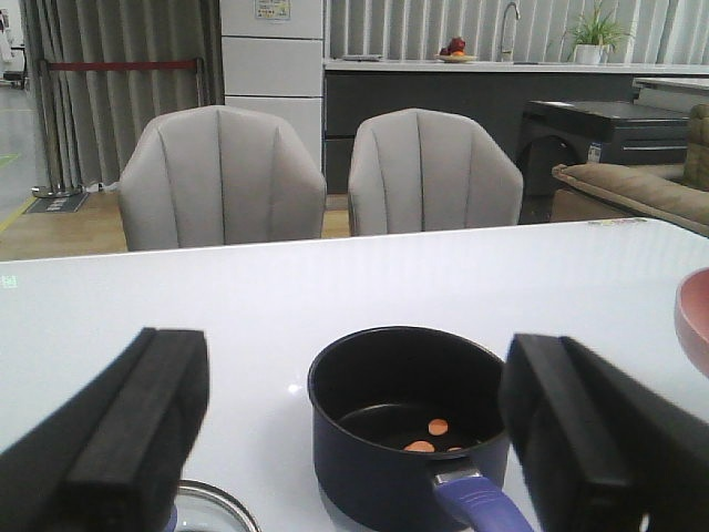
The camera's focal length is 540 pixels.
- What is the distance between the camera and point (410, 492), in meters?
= 0.376
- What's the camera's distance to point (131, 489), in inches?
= 2.9
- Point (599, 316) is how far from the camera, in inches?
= 29.2
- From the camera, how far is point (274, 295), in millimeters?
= 764
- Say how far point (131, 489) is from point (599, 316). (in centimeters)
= 76.1
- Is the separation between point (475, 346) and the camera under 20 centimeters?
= No.
